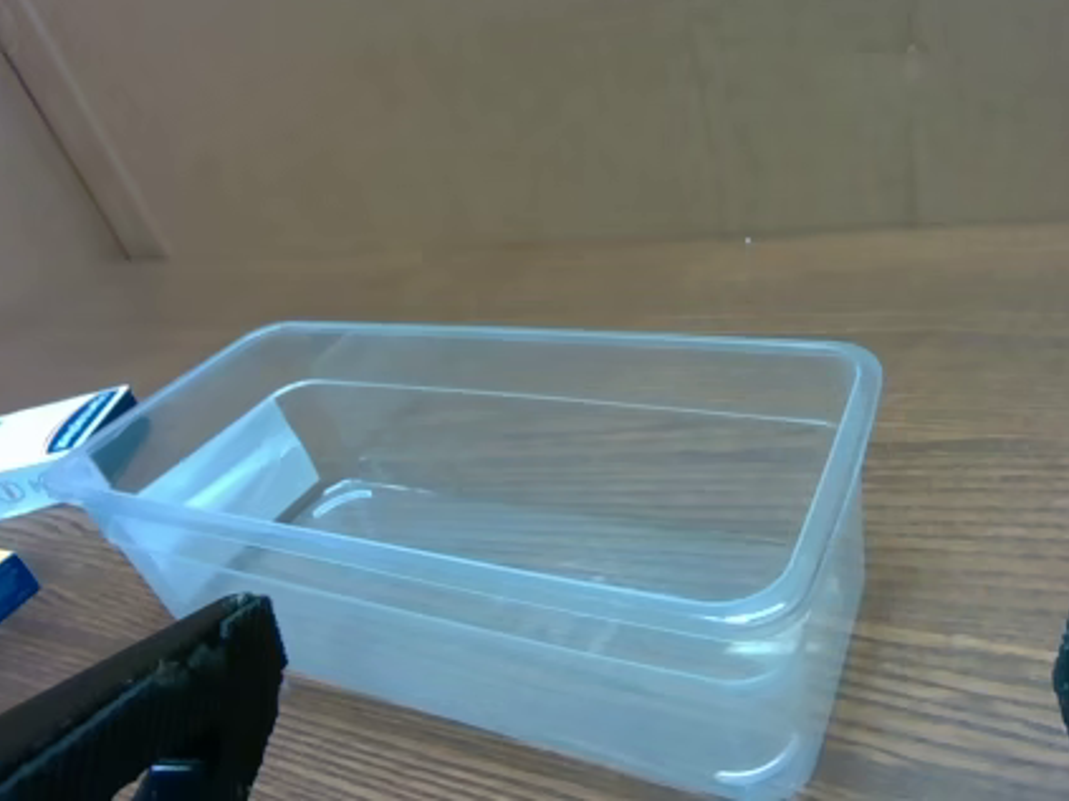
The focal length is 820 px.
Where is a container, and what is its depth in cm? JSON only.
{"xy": [531, 514], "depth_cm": 40.6}
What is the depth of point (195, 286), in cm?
83.6
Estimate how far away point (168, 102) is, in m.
0.798
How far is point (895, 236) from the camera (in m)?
0.608
